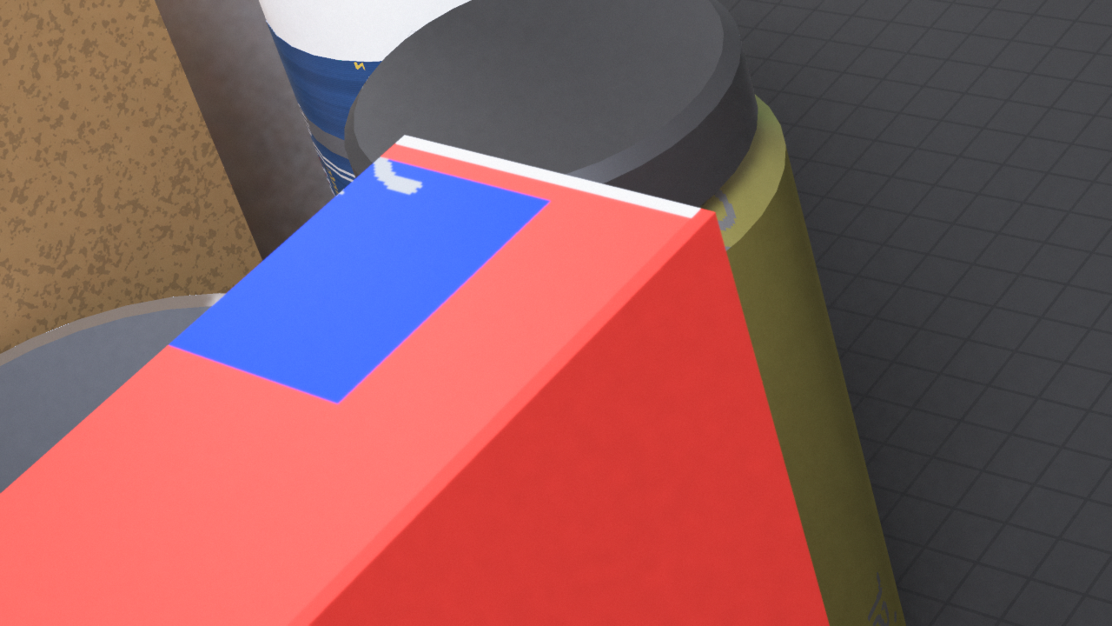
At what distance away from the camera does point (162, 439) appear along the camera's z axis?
0.21m

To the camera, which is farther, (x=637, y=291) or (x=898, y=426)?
(x=898, y=426)

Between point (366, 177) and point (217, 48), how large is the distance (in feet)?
0.88

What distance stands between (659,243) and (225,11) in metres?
0.29

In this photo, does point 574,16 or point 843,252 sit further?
point 843,252

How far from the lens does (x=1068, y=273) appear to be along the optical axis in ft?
1.59

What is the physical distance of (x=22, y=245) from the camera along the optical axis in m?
0.37

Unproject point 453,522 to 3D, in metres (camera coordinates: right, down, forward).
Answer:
(-0.008, 0.016, 0.199)

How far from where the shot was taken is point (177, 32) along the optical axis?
49.3cm

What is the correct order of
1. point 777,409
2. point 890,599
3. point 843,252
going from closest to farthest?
point 777,409
point 890,599
point 843,252

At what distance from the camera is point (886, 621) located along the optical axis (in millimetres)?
396

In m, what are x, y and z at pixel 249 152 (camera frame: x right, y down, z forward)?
(-0.062, -0.032, 0.511)

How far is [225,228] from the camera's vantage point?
40.0 cm

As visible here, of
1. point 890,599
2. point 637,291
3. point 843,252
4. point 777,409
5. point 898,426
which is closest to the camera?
point 637,291

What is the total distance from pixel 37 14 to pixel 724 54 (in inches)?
3.96

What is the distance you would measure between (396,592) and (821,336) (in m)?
0.18

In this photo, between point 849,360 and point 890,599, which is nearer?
point 890,599

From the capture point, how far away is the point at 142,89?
1.250ft

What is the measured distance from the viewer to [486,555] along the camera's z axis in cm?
20.3

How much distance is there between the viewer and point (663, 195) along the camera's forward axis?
1.089 feet

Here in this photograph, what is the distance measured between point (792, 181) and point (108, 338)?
0.10m

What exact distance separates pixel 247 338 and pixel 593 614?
3.8 centimetres

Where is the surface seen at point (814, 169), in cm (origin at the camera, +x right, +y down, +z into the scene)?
(5.5, -3.0, 53.5)
